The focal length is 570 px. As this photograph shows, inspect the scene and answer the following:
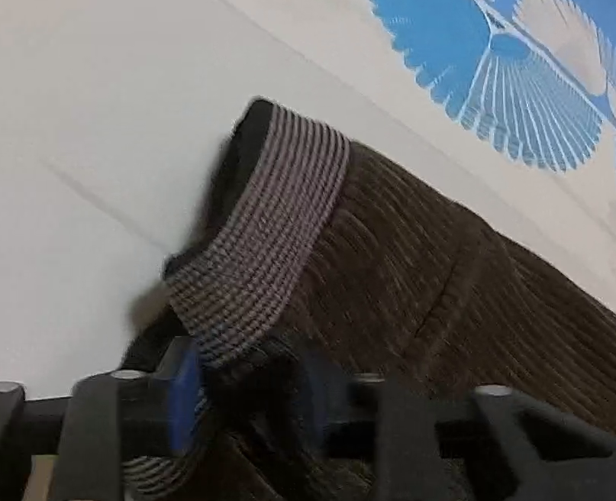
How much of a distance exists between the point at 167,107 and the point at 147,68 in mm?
25

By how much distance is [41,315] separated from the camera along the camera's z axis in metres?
0.21

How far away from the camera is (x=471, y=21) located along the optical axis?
1.432 ft

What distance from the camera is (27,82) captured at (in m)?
0.24

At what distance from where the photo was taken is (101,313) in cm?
22.7

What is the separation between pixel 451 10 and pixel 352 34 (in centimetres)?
12.6

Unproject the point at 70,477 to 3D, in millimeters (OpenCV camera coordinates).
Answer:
(-31, 31, 67)

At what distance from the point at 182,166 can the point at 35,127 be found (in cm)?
7.3

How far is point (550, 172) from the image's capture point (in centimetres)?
41.8

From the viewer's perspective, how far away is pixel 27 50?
0.24 m

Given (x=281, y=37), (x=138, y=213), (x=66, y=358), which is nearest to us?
(x=66, y=358)

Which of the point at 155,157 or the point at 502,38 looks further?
the point at 502,38

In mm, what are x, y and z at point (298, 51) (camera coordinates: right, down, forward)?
(-5, -120, 329)

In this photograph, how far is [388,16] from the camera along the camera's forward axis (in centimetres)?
38.4

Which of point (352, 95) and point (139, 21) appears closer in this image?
point (139, 21)

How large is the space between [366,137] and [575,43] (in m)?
0.35

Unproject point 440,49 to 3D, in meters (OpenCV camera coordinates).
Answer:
(0.102, -0.149, 0.400)

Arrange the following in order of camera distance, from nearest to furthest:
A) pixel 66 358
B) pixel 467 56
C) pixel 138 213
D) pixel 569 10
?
pixel 66 358
pixel 138 213
pixel 467 56
pixel 569 10

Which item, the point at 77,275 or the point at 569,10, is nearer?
the point at 77,275

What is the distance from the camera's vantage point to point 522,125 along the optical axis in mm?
420

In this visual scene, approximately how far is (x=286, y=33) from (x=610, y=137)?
13.82 inches

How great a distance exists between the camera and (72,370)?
21.4 cm
